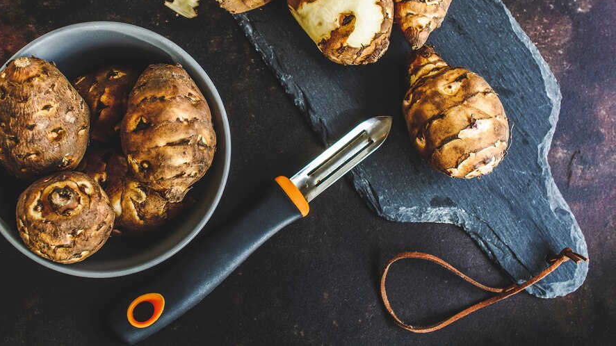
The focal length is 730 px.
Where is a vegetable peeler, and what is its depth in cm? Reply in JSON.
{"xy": [242, 235], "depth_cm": 40.5}
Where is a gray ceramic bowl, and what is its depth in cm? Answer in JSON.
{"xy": [78, 62], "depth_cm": 38.0}
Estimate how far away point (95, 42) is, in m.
0.371
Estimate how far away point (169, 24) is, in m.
0.441
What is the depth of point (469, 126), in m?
0.398
